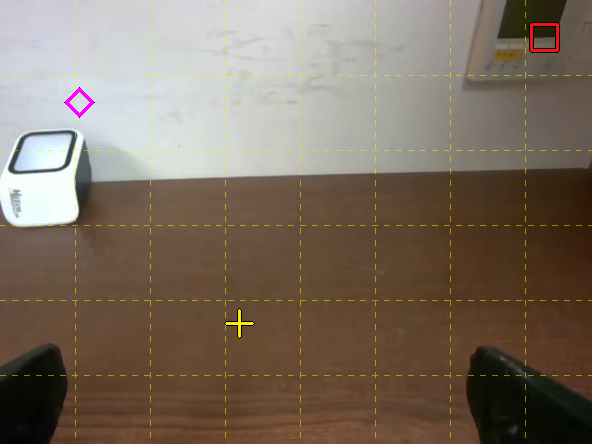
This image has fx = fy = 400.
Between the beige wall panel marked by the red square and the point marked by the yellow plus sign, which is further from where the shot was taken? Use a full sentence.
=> Of the point marked by the yellow plus sign and the beige wall panel marked by the red square, the more remote from the camera is the beige wall panel marked by the red square.
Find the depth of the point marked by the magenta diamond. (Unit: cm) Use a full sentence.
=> The camera sees the point marked by the magenta diamond at a depth of 54.0 cm.
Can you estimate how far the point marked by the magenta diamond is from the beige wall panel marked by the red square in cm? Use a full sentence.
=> Measured in 3D, the distance from the beige wall panel marked by the red square to the point marked by the magenta diamond is 65.6 cm.
